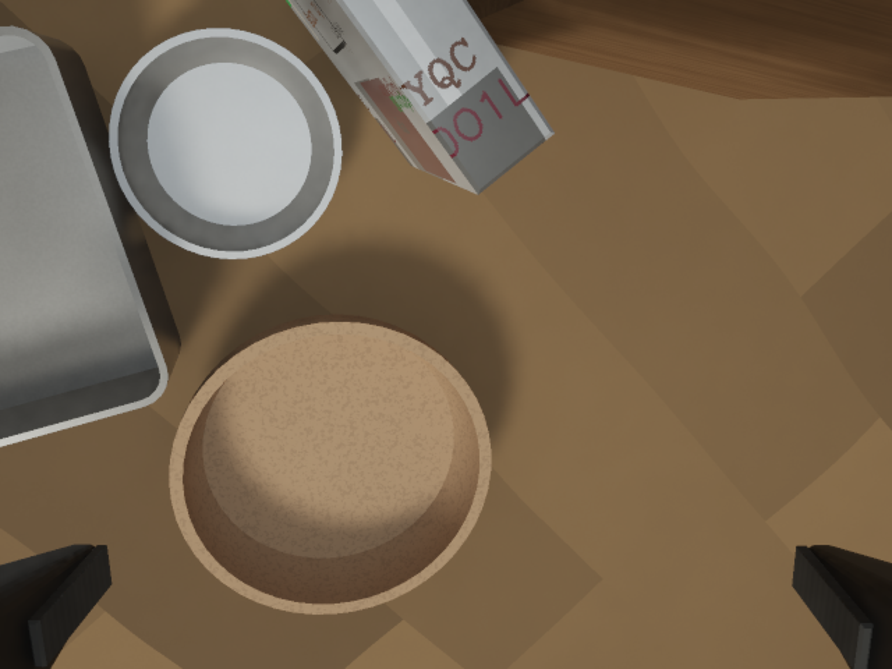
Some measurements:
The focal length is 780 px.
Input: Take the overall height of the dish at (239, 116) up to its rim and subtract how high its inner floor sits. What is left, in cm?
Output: About 0.9 centimetres
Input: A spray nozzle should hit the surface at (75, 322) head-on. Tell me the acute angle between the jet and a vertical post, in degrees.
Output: About 0°
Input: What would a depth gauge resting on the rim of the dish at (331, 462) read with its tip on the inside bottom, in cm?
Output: About 1.8 centimetres
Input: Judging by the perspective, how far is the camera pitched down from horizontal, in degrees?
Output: About 70°
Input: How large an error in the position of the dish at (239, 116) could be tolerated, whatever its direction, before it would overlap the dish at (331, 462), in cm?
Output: About 1.8 centimetres
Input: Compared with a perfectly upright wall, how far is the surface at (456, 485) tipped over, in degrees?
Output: About 14°
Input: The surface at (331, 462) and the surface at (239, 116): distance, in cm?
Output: About 9.7 centimetres
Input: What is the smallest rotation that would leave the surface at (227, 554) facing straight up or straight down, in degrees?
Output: About 84°
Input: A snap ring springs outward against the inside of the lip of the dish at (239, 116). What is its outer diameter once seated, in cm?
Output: About 5.0 centimetres
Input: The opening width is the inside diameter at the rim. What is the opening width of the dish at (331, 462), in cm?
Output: About 7.8 centimetres
